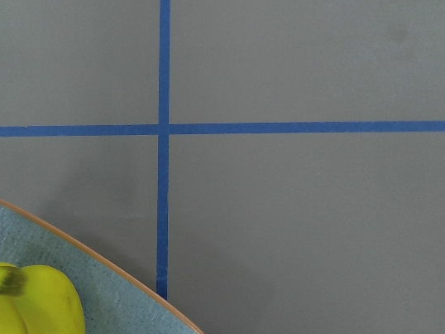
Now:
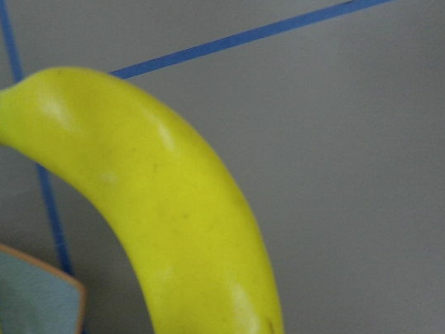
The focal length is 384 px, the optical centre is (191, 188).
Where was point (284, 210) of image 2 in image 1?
[302, 311]
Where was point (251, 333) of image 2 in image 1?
out of view
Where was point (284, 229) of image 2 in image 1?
[298, 328]
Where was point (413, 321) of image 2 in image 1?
out of view
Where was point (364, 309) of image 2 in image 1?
out of view
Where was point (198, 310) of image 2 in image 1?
out of view
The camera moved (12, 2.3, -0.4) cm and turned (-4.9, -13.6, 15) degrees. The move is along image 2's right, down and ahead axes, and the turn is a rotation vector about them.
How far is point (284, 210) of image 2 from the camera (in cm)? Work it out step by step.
Match in image 1: (302, 311)
Lens distortion: small
Without the rotation = (302, 311) rotated by (4.9, 13.6, -15) degrees = (433, 240)
Disparity in x = 433 − 284 = 149 px
Pixels from centre = 433 − 191 = 242 px
Depth = (focal length × move right − pixels from centre × move ahead) / disparity = (384 × 12 − 242 × (-0.4)) / 149 = (4608 − (-96.8)) / 149 = 4704.8 / 149 = 31.6 cm
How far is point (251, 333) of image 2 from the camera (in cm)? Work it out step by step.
Match in image 1: out of view, so can't triangulate
Depth ≈ 9.8 cm
